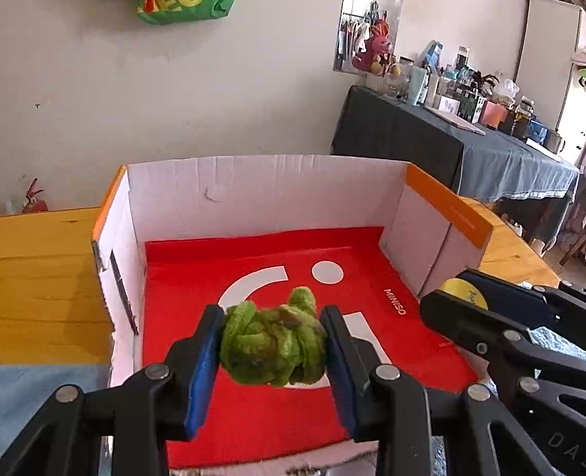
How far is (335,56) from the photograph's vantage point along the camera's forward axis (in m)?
1.126

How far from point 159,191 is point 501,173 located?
1.020m

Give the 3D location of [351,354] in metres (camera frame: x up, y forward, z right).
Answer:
(-0.034, 0.085, 0.017)

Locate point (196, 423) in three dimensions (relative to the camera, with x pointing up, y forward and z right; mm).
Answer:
(-47, 66, -23)

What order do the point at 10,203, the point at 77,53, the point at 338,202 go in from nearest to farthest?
the point at 338,202, the point at 77,53, the point at 10,203

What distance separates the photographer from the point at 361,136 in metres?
1.180

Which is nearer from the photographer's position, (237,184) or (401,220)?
(237,184)

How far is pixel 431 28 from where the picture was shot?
3.675ft

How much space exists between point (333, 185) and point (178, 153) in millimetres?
1054

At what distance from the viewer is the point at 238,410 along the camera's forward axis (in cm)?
18.4

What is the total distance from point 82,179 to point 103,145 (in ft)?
0.597

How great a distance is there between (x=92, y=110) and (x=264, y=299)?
3.665ft

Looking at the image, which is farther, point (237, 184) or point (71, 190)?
point (71, 190)

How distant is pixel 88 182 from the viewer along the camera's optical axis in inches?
42.92

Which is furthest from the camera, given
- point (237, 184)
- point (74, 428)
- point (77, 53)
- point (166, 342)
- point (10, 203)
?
point (10, 203)

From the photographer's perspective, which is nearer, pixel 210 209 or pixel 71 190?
pixel 210 209

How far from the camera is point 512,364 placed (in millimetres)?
82

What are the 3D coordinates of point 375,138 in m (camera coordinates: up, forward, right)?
(0.371, 1.102, 0.314)

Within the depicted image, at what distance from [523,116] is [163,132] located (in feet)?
5.356

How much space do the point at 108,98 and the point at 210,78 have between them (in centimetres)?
39.8

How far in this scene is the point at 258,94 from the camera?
3.720 ft

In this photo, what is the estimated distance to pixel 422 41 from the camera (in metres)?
1.156

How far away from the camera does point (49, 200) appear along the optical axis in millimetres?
1057
